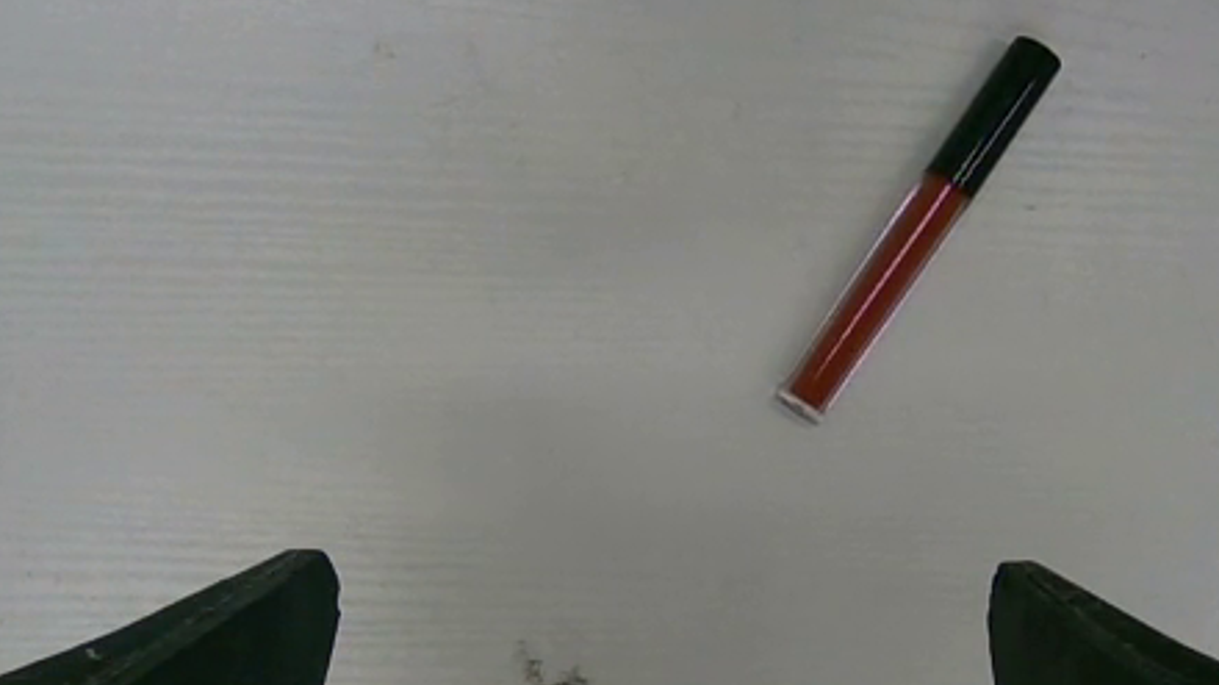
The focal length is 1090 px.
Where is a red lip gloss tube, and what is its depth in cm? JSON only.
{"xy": [1029, 65], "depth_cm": 25.1}
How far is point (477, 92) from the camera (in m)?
0.24
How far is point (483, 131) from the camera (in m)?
0.24
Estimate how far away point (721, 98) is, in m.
0.25
